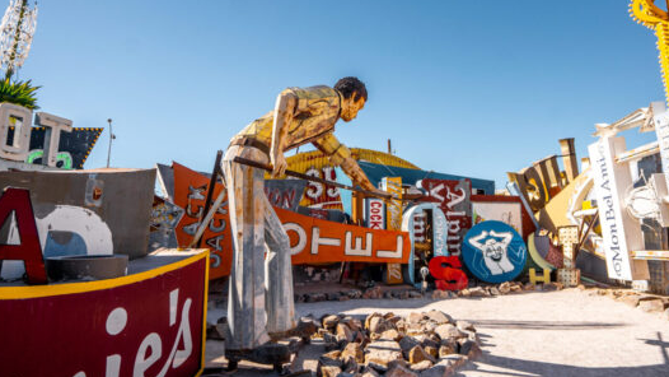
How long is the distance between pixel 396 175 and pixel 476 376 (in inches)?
480

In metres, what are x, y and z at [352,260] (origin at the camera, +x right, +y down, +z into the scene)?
(0.43, 1.63, 8.68)

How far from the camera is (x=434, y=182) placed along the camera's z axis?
11.7m

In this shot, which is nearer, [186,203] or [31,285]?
[31,285]

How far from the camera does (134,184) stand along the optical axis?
2.79m

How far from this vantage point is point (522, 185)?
43.8 ft

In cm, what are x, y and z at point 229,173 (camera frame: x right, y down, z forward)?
(-87, -12, 323)

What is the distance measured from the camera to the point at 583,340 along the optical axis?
4.07m

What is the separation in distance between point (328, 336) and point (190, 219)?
13.1 feet

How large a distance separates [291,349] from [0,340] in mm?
2513

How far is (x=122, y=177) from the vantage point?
106 inches

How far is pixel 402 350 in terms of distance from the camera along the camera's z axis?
3422mm

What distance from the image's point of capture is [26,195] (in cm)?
141

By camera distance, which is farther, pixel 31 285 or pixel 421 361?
pixel 421 361

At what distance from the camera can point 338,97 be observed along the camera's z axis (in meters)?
3.50

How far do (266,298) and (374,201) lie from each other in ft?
22.5

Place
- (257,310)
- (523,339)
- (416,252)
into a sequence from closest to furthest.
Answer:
(257,310), (523,339), (416,252)

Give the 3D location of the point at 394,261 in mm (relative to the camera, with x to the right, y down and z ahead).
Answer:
(1458, 1749, 9074)

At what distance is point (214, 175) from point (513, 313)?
15.7 feet

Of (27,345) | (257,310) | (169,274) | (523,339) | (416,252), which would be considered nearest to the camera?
(27,345)

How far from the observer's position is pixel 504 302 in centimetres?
673

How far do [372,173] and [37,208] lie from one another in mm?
12796

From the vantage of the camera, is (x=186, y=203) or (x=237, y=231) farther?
(x=186, y=203)
